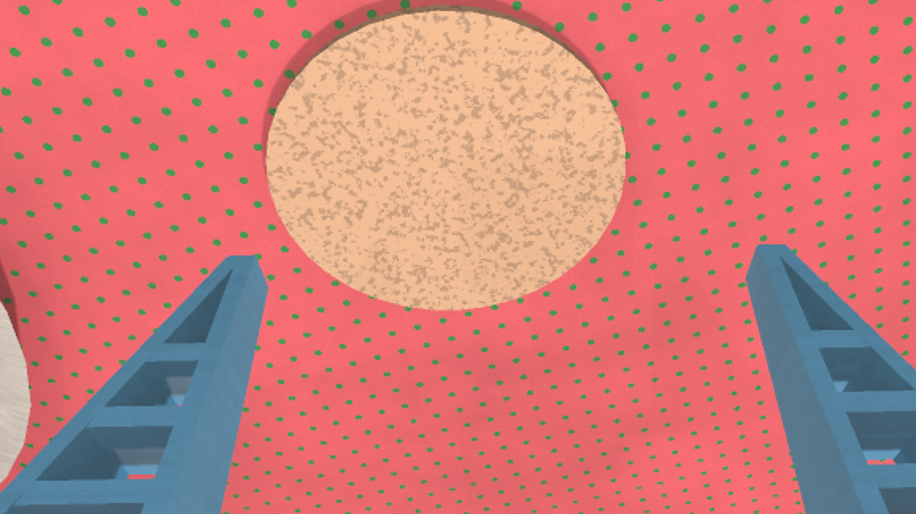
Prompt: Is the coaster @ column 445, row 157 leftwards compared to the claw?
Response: yep

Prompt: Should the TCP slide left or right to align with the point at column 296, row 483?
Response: left

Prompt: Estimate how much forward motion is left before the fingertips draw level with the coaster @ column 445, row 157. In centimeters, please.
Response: approximately 7.3 cm

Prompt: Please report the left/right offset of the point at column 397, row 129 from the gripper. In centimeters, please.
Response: left: 2.8 cm

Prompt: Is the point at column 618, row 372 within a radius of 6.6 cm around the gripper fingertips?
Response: nope

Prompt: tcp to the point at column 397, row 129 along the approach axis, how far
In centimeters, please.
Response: approximately 7.5 cm

